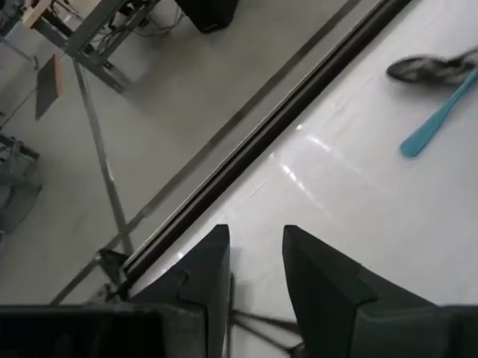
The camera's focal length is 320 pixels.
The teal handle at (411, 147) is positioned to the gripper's right.
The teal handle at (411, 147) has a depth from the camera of 298 mm.
